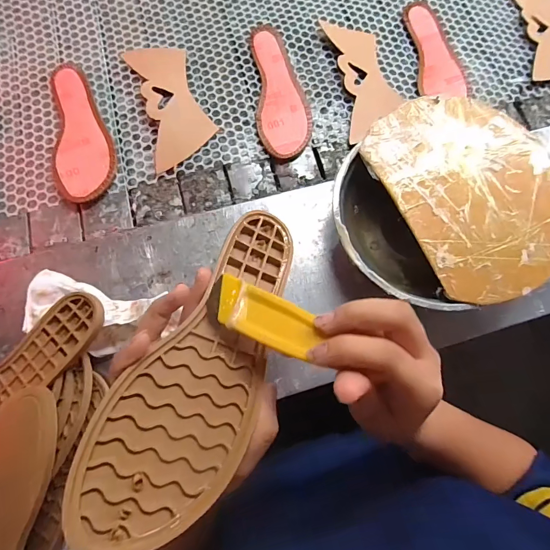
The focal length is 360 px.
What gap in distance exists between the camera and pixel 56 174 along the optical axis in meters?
0.466

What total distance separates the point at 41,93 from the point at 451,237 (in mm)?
584

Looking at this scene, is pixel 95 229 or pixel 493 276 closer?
pixel 493 276

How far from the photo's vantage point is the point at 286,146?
486mm

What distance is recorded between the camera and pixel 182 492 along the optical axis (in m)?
0.213

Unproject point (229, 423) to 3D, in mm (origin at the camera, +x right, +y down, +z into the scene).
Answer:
(-28, 92, 233)

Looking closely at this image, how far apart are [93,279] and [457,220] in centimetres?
41.4

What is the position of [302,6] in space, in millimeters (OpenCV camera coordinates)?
(45, -438, 542)

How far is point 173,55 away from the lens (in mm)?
515

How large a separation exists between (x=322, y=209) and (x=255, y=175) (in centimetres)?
11.2

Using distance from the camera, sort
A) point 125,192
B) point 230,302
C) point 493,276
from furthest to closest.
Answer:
point 125,192 → point 493,276 → point 230,302

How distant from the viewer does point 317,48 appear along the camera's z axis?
528mm

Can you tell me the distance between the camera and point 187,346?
240 millimetres

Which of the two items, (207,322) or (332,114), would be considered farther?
(332,114)

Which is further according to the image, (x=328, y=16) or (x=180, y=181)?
(x=328, y=16)

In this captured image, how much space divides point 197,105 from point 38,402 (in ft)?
1.318

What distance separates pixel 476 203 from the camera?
1.228 ft

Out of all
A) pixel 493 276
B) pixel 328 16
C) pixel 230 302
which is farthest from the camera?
pixel 328 16

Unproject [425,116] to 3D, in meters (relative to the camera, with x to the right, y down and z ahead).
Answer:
(0.176, -0.186, 0.397)

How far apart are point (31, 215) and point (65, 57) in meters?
0.254

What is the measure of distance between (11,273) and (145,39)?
39.2 centimetres

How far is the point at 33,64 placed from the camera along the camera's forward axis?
510 mm

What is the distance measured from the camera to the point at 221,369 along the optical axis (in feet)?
0.798
